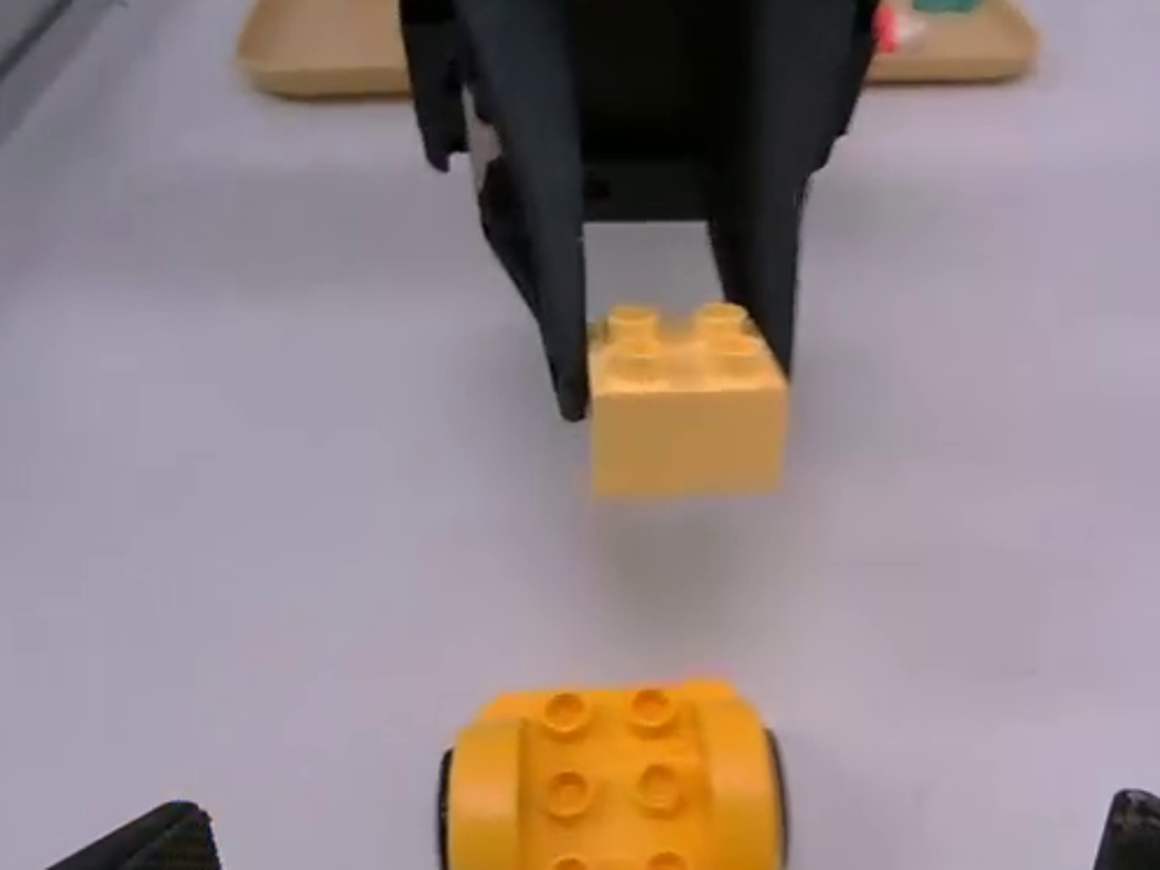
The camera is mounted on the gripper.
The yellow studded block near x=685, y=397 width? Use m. 0.032
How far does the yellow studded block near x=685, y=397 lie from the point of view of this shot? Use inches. 5.9
